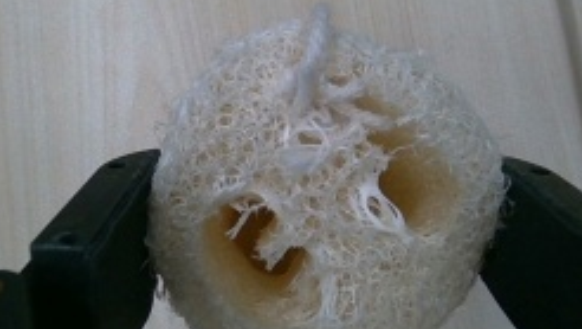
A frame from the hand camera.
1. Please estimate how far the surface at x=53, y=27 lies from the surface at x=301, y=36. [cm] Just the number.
13.3
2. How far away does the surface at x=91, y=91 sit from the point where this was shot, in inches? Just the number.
6.6
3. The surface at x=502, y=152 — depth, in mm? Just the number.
165
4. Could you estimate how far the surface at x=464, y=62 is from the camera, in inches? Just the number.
6.6
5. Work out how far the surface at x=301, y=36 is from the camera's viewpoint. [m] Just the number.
0.070
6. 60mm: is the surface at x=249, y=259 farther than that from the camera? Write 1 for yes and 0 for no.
1
